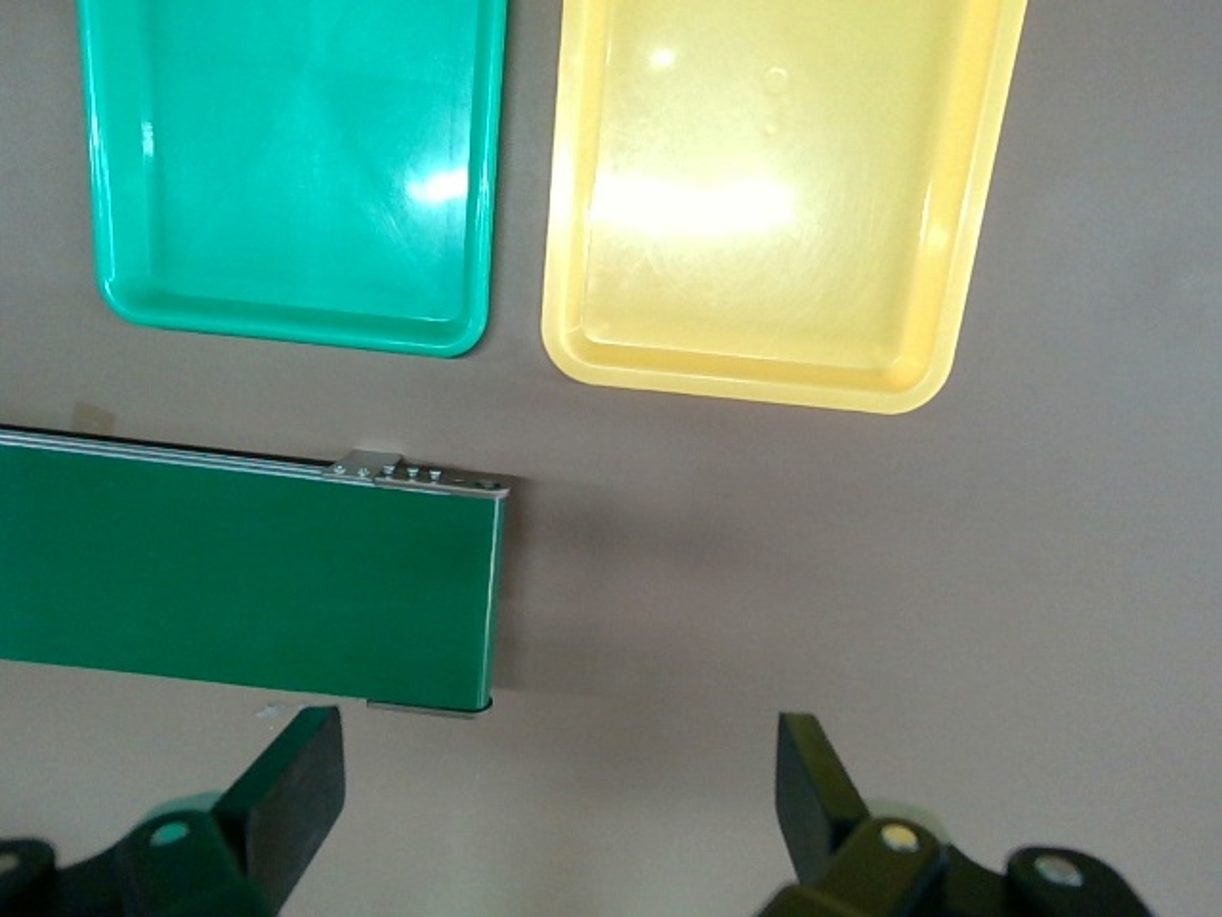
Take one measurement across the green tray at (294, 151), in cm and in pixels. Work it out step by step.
Actual span ≈ 25.1 cm
Edges: (92, 178), (493, 178)
Apparent span = 493 − 92 = 401 px
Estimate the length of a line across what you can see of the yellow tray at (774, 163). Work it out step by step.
Actual span ≈ 26.5 cm
Edges: (552, 177), (982, 208)
Apparent span = √((982 − 552)² + (208 − 177)²) = 431 px
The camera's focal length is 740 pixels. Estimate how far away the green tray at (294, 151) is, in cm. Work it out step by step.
Depth = focal length × actual span ÷ apparent span = 740 × 25.1 ÷ 401 = 46.3 cm
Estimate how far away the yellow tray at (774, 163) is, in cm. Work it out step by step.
Depth = focal length × actual span ÷ apparent span = 740 × 26.5 ÷ 431 = 45.5 cm
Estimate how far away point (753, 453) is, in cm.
51.8
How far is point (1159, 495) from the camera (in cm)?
52.1
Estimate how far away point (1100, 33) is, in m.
0.449
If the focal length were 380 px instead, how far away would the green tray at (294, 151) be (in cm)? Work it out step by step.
Depth = focal length × actual span ÷ apparent span = 380 × 25.1 ÷ 401 = 23.8 cm
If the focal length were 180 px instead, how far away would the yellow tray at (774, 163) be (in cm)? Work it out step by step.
Depth = focal length × actual span ÷ apparent span = 180 × 26.5 ÷ 431 = 11.1 cm
